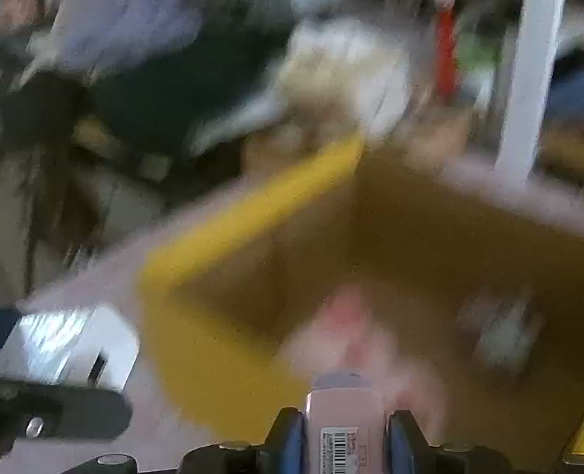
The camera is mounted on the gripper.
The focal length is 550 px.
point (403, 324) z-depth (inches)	16
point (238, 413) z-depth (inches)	11
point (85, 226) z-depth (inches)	31
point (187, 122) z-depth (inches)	23
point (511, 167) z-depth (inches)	25
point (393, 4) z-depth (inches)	28
